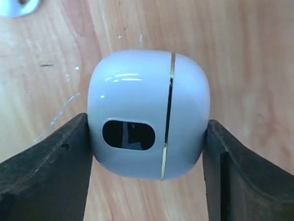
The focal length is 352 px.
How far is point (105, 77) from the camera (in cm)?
11.6
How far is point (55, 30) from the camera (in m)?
0.193
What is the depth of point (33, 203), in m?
0.086
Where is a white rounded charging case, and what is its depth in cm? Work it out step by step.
Location: (149, 124)
Edge pixels: (87, 111), (208, 118)
Span in pixels = √((208 − 87)² + (118 − 111)²) = 121 px
True span ≈ 4.2 cm
Distance from the camera = focal length × true span / span in pixels = 352 × 4.2 / 121 = 12.2 cm
